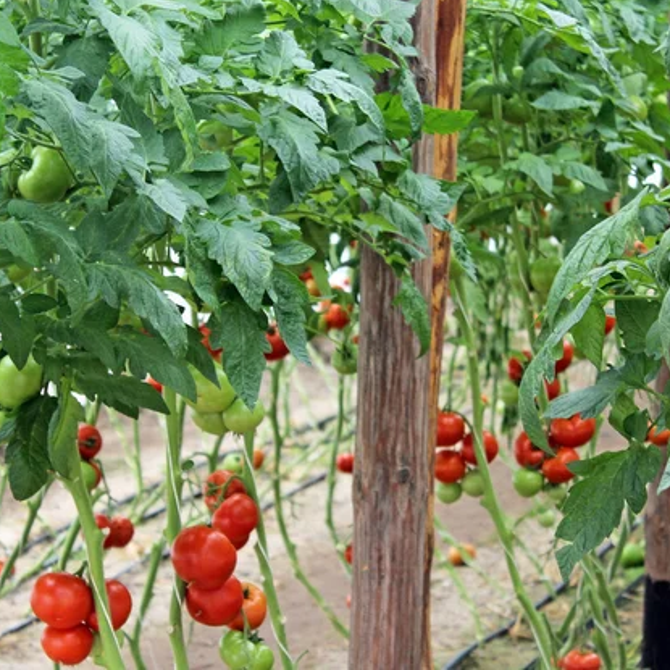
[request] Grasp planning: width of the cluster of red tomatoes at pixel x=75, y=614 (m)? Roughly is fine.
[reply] about 0.1 m
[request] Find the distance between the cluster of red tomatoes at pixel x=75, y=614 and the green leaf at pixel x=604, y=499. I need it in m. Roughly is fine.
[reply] about 0.7 m
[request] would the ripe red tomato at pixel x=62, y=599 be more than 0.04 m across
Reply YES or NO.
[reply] YES
